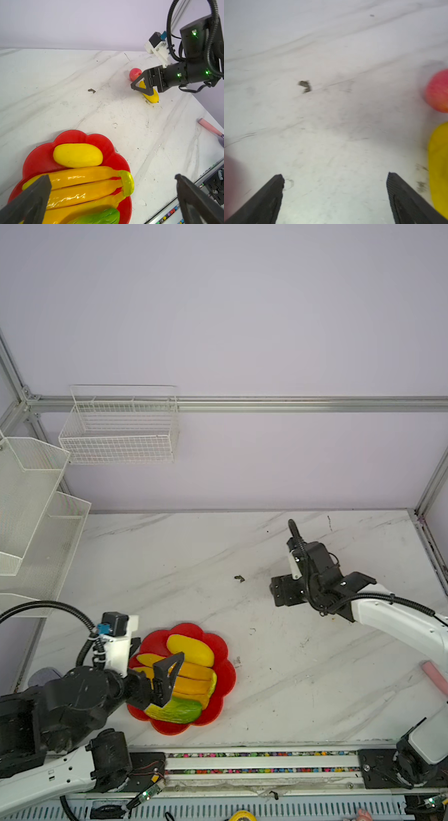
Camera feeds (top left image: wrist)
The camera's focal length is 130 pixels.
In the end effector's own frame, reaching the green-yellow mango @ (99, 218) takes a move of 2.7 centimetres left, 18.7 centimetres down and 6.9 centimetres forward.
